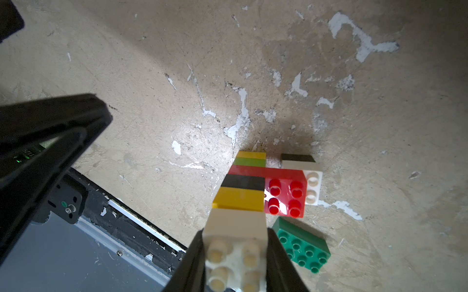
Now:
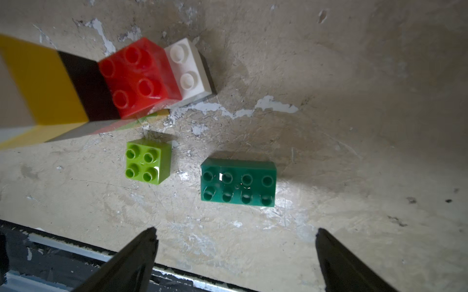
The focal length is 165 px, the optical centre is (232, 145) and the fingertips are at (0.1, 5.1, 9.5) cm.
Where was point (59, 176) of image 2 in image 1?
[155, 174]
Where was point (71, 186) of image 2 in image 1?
[161, 185]
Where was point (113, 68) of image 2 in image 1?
[279, 192]
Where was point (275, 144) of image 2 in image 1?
[333, 231]
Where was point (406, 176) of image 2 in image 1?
[407, 287]
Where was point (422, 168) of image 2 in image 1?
[420, 287]
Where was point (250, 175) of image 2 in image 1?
[312, 252]
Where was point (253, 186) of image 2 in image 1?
[310, 257]
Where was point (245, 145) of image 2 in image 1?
[311, 222]
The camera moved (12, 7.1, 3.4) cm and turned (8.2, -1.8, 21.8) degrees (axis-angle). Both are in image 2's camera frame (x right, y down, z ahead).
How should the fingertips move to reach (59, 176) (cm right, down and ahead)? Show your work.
Match in image 1: (155, 174)
Lens distortion: small
Corrected for the turn = (155, 174) rotated by (-8.2, 1.8, -21.8) degrees = (179, 225)
Disparity in x = 179 − 59 = 120 px
Pixels from centre = 179 − 232 = -53 px
Depth = (focal length × move right − pixels from centre × move ahead) / disparity = (165 × 12 − (-53) × 3.4) / 120 = (1980 − (-180.2)) / 120 = 2160.2 / 120 = 18.0 cm
Right of the camera ≈ -19.0 cm
Down from the camera ≈ 3.2 cm
From the fingertips = (right, down, depth) − fingertips = (-19.0, 3.2, 18.0) − (0.1, 5.1, 9.5) = (-19.1, -1.9, 8.5) cm
Is that point where the fingertips would close? no
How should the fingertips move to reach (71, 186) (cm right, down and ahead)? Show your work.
Match in image 1: (161, 185)
Lens distortion: small
Corrected for the turn = (161, 185) rotated by (-8.2, 1.8, -21.8) degrees = (188, 234)
Disparity in x = 188 − 71 = 117 px
Pixels from centre = 188 − 232 = -44 px
Depth = (focal length × move right − pixels from centre × move ahead) / disparity = (165 × 12 − (-44) × 3.4) / 117 = (1980 − (-149.6)) / 117 = 2129.6 / 117 = 18.2 cm
Right of the camera ≈ -17.9 cm
Down from the camera ≈ 4.3 cm
From the fingertips = (right, down, depth) − fingertips = (-17.9, 4.3, 18.2) − (0.1, 5.1, 9.5) = (-18.0, -0.8, 8.7) cm
Is that point where the fingertips would close? no
